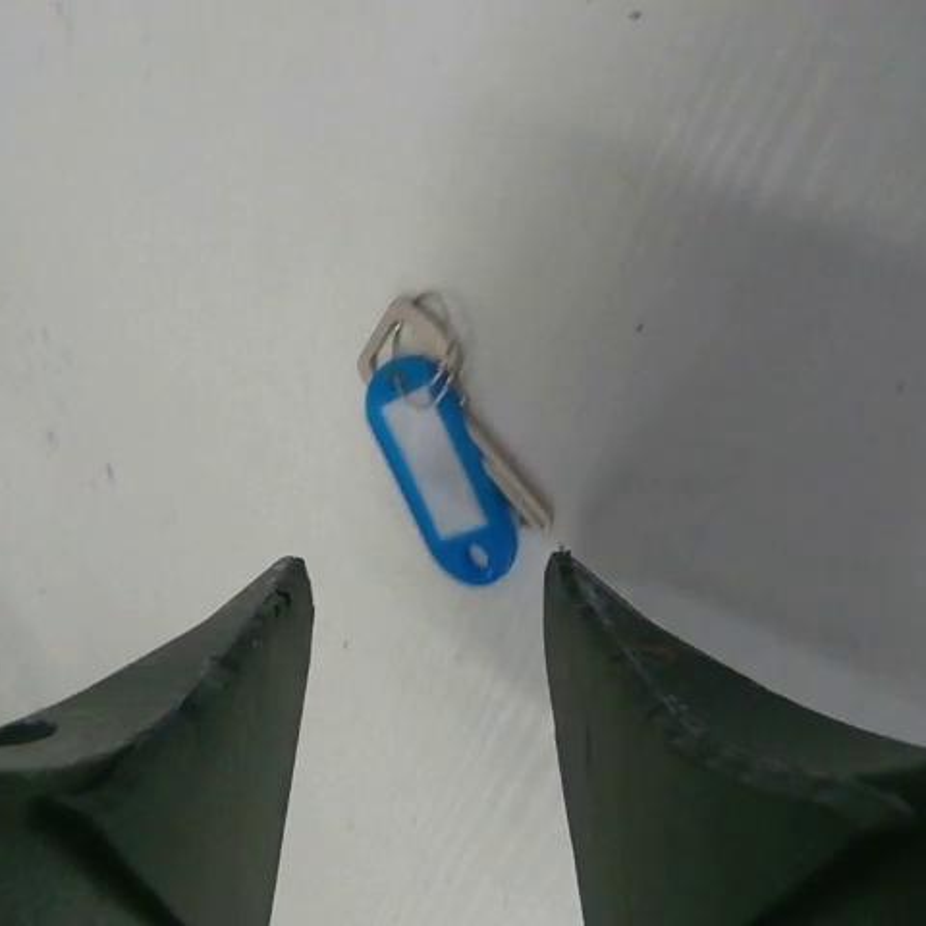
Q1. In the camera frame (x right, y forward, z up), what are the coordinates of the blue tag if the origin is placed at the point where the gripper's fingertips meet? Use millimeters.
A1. [6, 16, 11]

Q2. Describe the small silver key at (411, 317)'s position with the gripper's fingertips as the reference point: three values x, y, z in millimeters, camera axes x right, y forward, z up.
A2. [-3, 13, 47]

